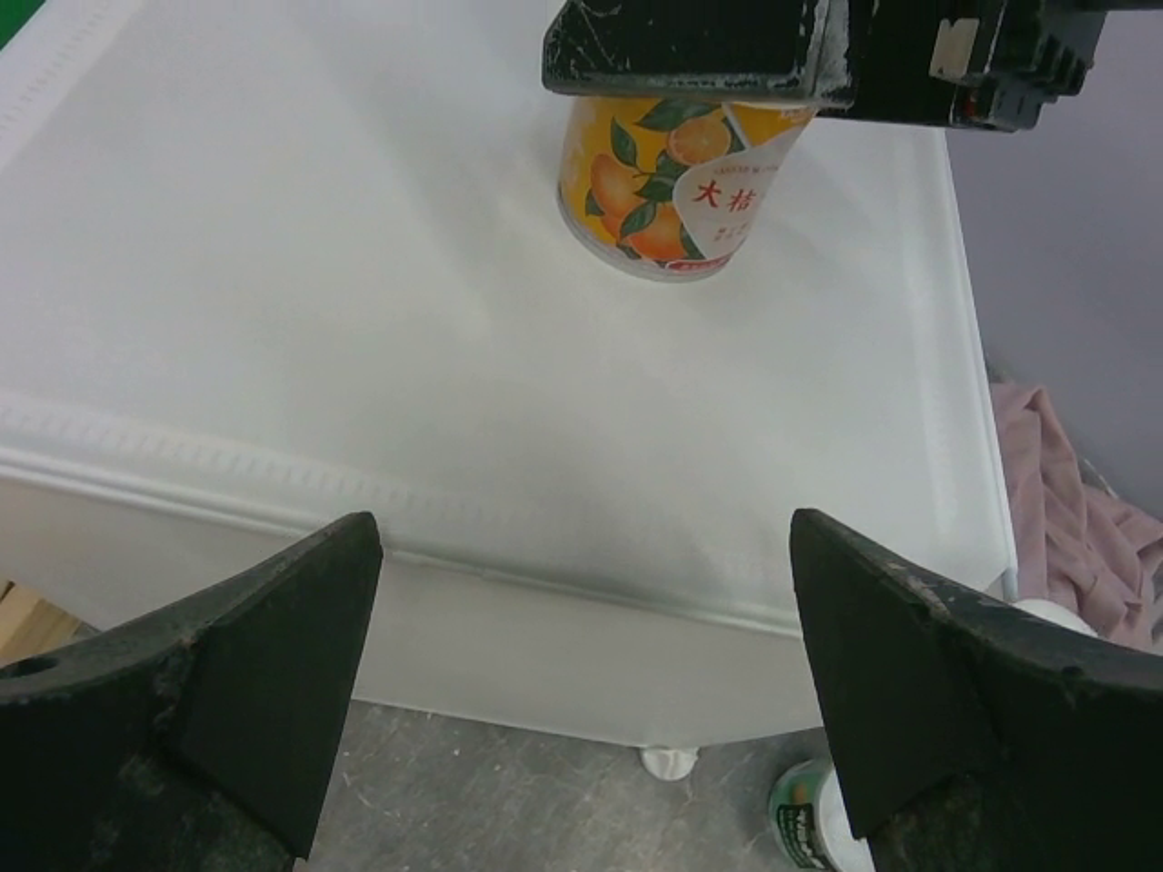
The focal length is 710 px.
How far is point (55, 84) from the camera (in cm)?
19.4
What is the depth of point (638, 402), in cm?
19.2
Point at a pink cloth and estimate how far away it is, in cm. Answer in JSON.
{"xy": [1087, 545], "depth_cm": 54.8}
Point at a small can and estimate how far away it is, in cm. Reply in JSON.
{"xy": [664, 182], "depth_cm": 19.2}
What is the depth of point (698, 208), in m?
0.20
